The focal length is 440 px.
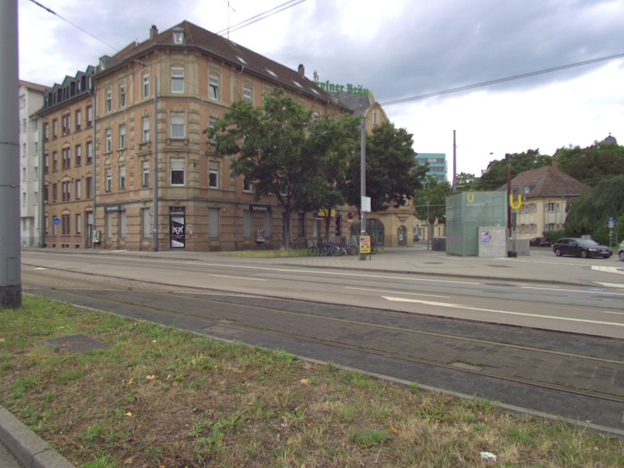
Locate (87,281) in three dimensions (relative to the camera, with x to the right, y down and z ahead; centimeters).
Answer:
(-736, 150, 1379)

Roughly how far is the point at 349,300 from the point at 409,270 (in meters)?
9.07

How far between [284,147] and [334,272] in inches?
447

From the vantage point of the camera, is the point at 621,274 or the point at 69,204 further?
the point at 69,204

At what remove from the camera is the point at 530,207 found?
73.2 metres

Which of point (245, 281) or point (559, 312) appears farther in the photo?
point (245, 281)

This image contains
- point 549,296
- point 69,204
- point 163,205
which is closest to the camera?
point 549,296

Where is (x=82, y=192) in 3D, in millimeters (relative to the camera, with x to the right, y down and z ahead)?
(-22037, -3870, 40147)

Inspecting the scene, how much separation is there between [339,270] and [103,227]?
2694 centimetres

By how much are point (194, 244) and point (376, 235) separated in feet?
125

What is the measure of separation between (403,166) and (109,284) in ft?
97.7

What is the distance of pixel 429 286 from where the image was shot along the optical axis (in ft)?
44.4

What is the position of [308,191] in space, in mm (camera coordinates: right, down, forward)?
(-327, -2934, 31304)

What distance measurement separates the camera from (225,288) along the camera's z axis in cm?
1184

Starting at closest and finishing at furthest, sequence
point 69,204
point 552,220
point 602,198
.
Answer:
point 69,204 < point 602,198 < point 552,220

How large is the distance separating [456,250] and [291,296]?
72.1 feet

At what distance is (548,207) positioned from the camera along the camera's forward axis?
70879 mm

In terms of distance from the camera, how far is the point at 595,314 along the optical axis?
8.68 metres

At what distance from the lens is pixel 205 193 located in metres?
33.8

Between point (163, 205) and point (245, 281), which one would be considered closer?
point (245, 281)

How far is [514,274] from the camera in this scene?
17152 millimetres

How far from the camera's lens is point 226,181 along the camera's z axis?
35726 millimetres

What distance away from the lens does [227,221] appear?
35.7 metres
